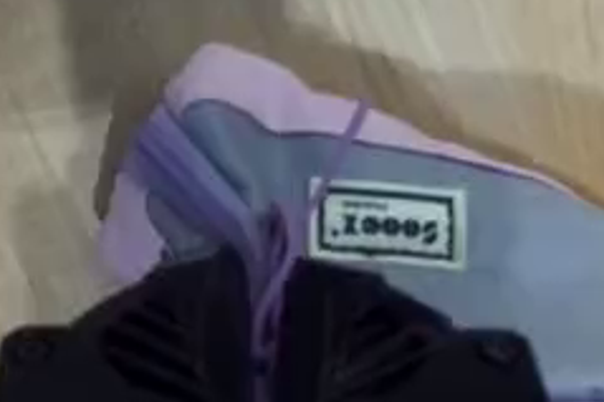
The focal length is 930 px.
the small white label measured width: 19 millimetres
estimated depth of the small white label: 211 millimetres
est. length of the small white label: 36 millimetres
